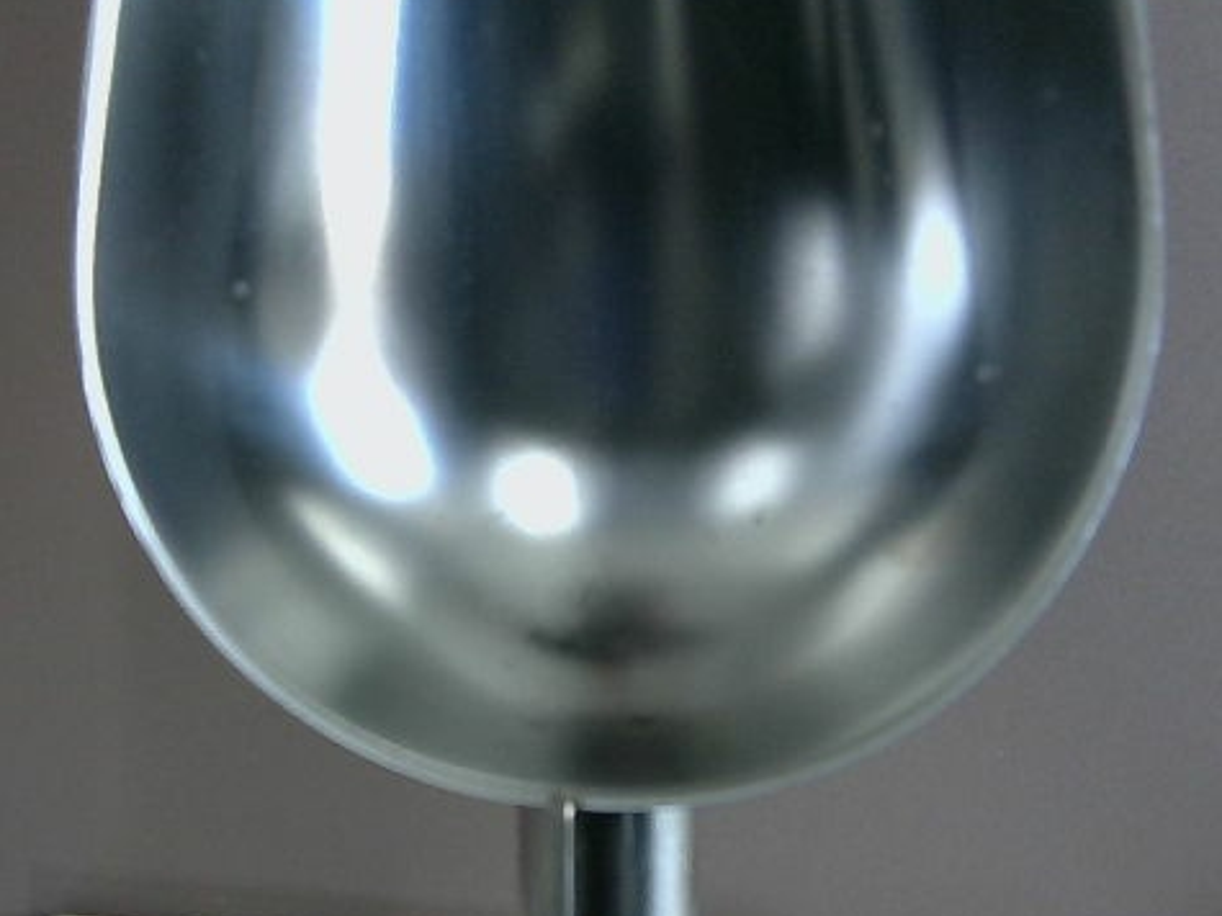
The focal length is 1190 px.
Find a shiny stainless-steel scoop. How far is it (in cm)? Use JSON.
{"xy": [618, 364], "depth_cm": 12.5}
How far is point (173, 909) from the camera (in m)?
0.299
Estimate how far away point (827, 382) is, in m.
0.123
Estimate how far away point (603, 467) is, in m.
0.124
